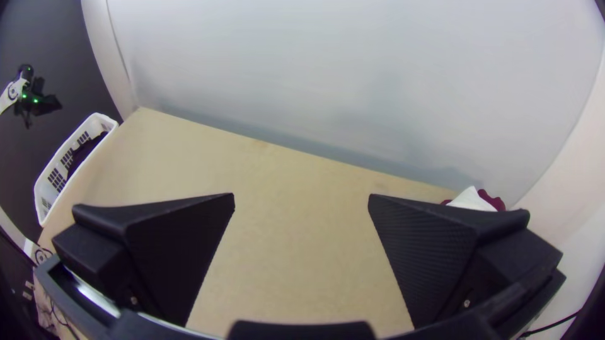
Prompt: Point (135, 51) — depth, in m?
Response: Around 0.675 m

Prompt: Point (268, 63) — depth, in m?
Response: Around 0.535 m

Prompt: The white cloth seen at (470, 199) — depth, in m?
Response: Around 0.327 m

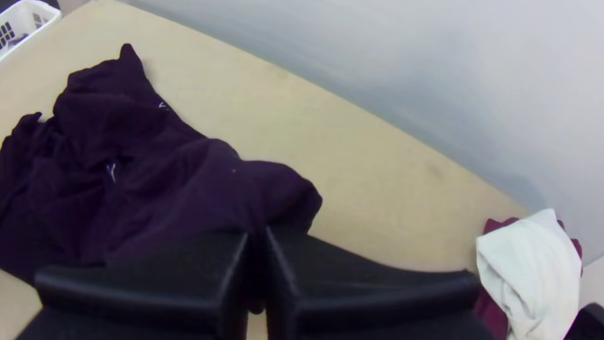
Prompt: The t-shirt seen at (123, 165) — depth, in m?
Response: Around 0.348 m

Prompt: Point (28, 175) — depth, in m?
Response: Around 0.304 m

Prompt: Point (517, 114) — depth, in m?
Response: Around 0.458 m

